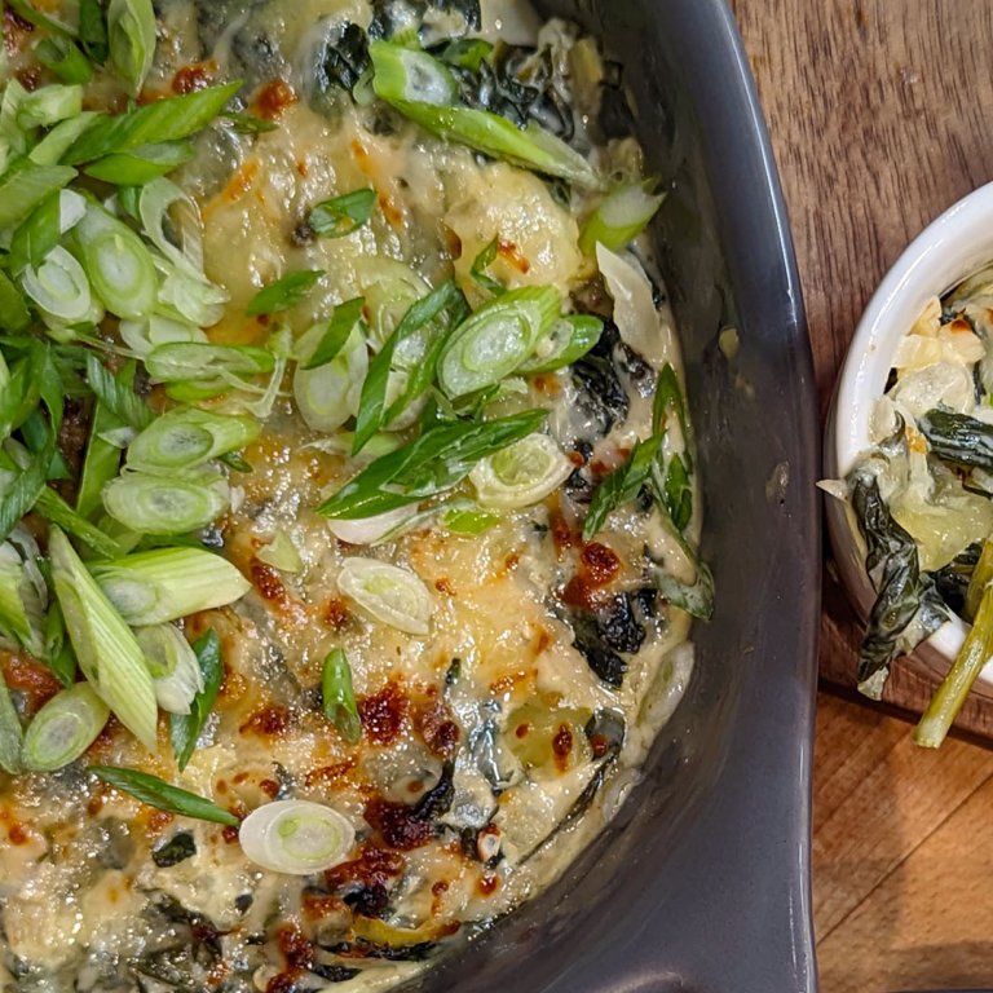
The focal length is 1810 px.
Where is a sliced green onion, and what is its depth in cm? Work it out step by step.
Location: (427, 464)
Opposite edges: (321, 513), (543, 410)
Apparent size = √((543 − 321)² + (513 − 410)²) = 245 px
Real size ≈ 4.3 cm
Depth = focal length × real size / apparent size = 1810 × 4.3 / 245 = 31.8 cm
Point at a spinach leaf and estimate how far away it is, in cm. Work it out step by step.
Location: (892, 587)
Opposite edges: (869, 466), (879, 696)
Apparent size = √((879 − 869)² + (696 − 466)²) = 230 px
Real size ≈ 4.2 cm
Depth = focal length × real size / apparent size = 1810 × 4.2 / 230 = 33.1 cm
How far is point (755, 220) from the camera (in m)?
0.322
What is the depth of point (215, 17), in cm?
32.8
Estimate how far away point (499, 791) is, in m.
0.338
